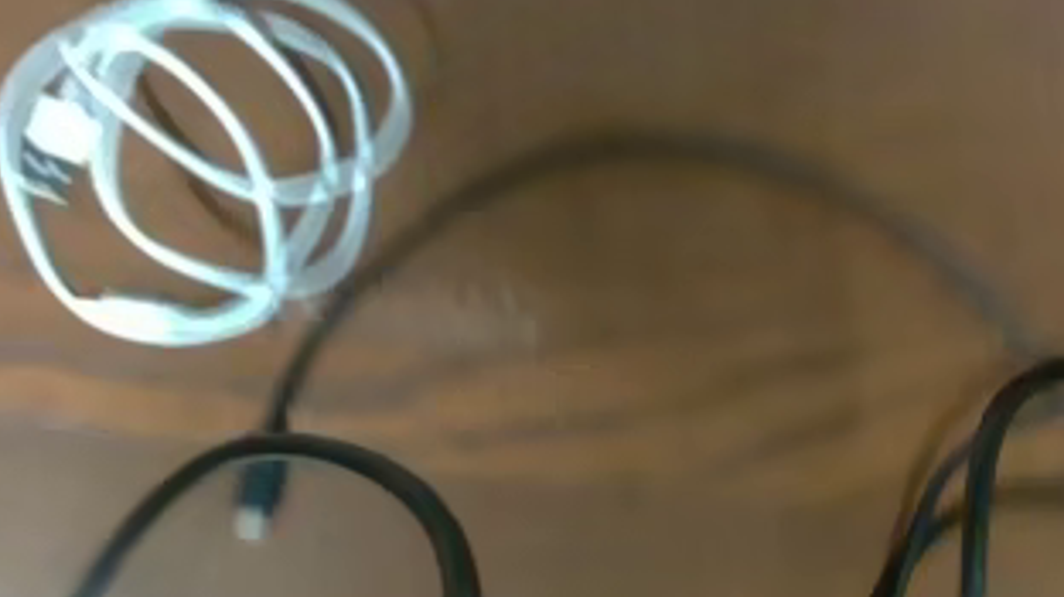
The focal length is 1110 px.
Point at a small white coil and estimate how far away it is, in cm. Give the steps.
Pixel: (69, 110)
Opposite edges: (26, 245), (393, 56)
Span in pixels = sqrt((393 - 26)^2 + (245 - 56)^2) = 413 px
Real span ≈ 12.2 cm
Distance from the camera = focal length * real span / span in pixels = 1110 * 12.2 / 413 = 32.8 cm
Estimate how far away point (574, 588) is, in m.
0.329
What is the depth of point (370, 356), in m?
0.326
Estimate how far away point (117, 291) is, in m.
0.317
